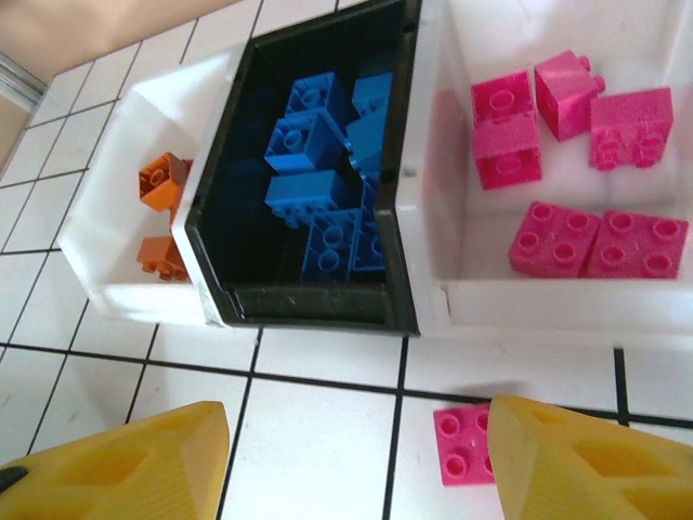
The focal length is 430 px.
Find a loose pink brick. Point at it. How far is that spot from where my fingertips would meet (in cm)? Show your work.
Where the fingertips would meet: at (355, 422), depth ≈ 9.3 cm
Loose pink brick: at (463, 444), depth ≈ 18.3 cm
Forward = object depth − fingertip depth = 18.3 − 9.3 = 9.0 cm
Right of the fingertips ≈ 4.9 cm
Down from the fingertips ≈ 4.3 cm
Straight-line distance = √(forward² + right² + down²) = √(9.0² + 4.9² + 4.3²) = 11.1 cm
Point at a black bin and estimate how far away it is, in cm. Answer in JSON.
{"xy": [325, 314], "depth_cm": 22.2}
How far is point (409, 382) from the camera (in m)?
0.224
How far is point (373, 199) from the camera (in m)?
0.259
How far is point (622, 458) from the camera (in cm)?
6.9
